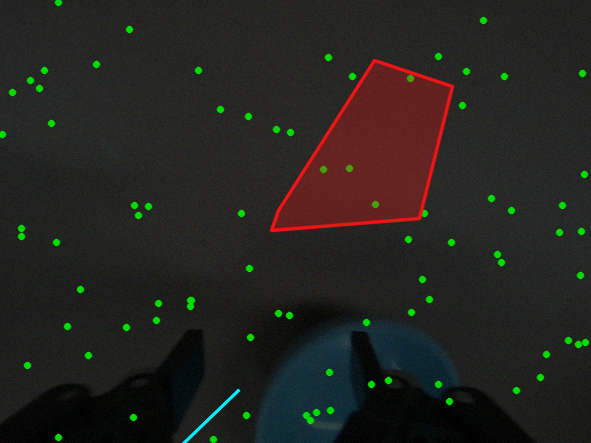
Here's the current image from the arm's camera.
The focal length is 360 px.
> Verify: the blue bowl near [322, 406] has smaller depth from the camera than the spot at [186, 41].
no
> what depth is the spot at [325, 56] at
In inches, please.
9.3
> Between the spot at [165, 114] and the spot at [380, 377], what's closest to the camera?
spot at [380, 377]
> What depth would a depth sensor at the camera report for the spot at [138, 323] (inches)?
9.3
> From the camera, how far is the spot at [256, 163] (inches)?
9.3
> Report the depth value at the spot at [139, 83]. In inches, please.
8.6
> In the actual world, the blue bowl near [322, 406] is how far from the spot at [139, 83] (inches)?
10.0
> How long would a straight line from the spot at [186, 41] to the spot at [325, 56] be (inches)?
3.5
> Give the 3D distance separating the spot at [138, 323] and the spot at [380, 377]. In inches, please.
7.1
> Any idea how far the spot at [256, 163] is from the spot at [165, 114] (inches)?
2.5
